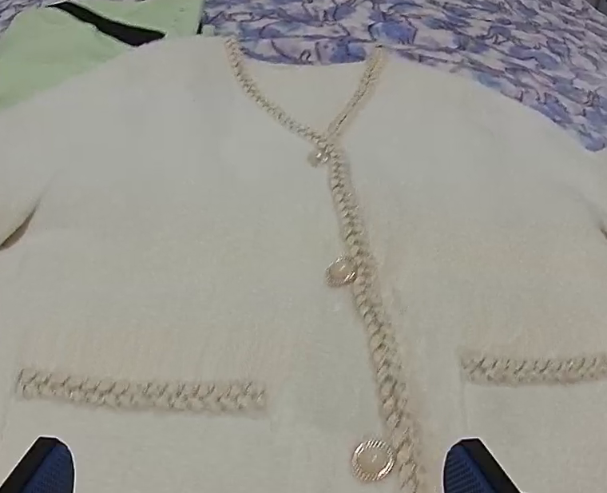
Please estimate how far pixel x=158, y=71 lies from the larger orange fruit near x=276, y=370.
No larger orange fruit in view

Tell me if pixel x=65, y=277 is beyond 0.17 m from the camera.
Yes

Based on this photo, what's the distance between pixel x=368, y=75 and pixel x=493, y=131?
About 0.150 m

